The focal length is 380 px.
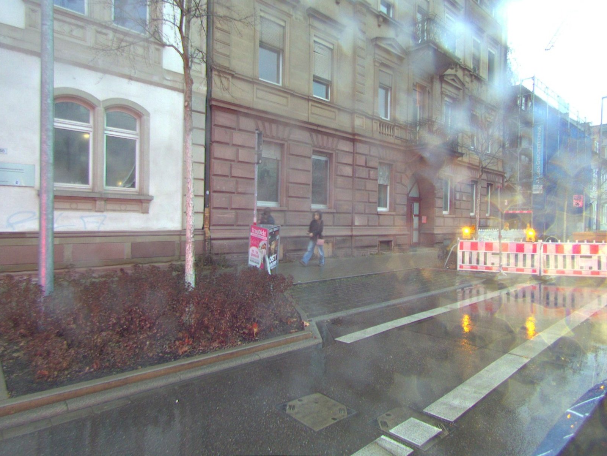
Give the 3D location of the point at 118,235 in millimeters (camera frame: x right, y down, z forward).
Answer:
(-4241, 152, 8379)

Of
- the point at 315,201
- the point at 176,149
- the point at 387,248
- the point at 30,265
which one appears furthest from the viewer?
the point at 387,248

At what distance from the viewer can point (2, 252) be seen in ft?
22.5

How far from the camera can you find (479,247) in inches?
466

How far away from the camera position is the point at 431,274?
11.0 m

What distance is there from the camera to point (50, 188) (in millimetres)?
7401

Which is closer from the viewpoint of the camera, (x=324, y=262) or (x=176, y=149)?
(x=176, y=149)

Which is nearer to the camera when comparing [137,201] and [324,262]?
[137,201]

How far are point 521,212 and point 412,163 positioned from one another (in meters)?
14.2

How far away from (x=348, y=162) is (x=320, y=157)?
52.5 inches

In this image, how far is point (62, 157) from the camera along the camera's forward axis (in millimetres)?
7726

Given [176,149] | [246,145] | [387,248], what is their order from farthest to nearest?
[387,248]
[246,145]
[176,149]

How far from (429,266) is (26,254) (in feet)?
35.2

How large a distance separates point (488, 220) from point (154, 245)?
64.9 ft

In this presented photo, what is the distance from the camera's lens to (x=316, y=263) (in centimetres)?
1118

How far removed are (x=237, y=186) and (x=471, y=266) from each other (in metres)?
7.47

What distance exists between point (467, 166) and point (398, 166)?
6440mm

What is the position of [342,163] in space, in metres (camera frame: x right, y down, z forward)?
(1.38, -2.20, 13.59)

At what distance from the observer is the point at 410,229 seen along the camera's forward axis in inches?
713

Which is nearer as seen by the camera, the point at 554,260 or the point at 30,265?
the point at 30,265

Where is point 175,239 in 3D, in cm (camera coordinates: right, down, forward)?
(-323, 27, 933)

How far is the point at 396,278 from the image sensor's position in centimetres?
1017

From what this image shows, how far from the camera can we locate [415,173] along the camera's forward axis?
1825 cm
